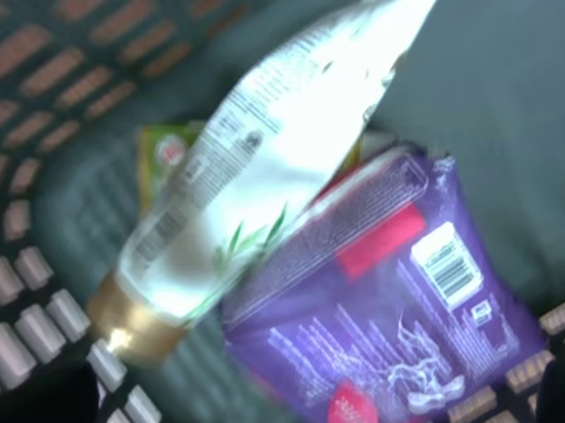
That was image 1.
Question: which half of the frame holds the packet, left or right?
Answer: right

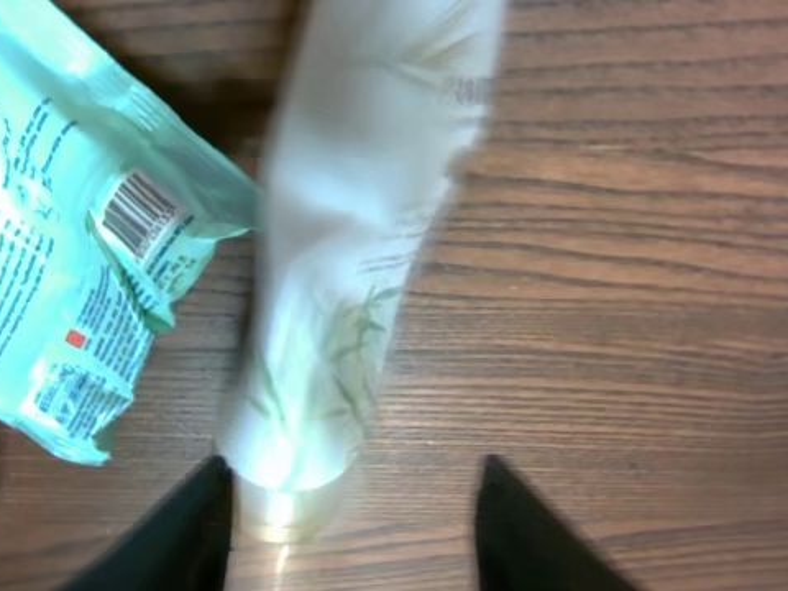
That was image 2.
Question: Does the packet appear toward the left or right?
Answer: left

